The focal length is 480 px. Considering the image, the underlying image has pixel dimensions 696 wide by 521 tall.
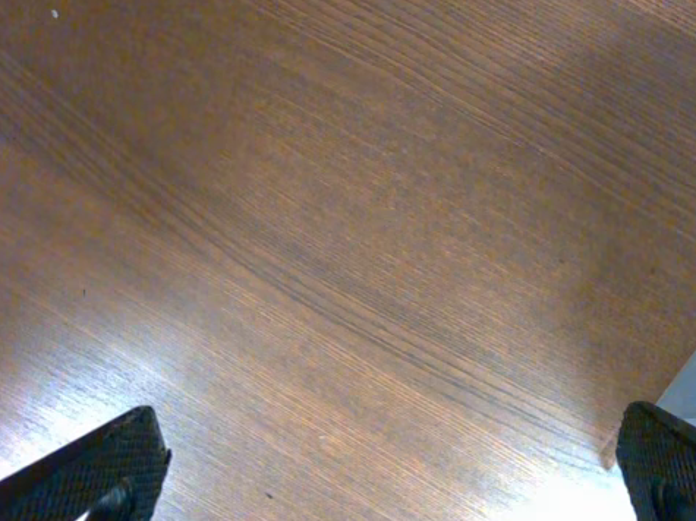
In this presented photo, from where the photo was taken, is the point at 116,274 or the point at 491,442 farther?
the point at 116,274

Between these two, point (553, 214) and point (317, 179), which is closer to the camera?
point (553, 214)

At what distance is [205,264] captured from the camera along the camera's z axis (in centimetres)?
35.6

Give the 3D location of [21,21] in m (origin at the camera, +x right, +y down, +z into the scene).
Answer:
(-0.239, -0.176, 0.374)

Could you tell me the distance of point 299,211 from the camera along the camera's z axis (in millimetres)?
335

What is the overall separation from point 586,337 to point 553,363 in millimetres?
28

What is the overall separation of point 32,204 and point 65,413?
0.165 metres

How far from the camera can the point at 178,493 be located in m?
0.381

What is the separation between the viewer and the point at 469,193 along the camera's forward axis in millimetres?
306

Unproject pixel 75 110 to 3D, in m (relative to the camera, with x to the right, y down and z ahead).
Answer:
(-0.199, -0.111, 0.370)

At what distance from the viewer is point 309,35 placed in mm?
323

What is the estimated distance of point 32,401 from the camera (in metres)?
0.404

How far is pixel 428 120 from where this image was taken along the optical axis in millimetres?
308

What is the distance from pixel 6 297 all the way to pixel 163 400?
0.496 feet

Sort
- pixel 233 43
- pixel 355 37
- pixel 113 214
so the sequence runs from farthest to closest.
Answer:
pixel 113 214
pixel 233 43
pixel 355 37

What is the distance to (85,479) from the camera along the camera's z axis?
76 mm

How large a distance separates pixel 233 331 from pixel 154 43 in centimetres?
21.3

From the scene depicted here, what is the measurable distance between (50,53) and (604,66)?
0.388 metres

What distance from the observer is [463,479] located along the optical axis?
325 millimetres

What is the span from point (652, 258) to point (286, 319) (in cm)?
24.8

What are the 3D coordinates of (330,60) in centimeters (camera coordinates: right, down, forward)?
(-1.1, -13.4, 32.1)

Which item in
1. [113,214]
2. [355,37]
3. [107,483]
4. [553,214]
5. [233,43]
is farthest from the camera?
[113,214]

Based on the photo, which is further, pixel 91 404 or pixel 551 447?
pixel 91 404
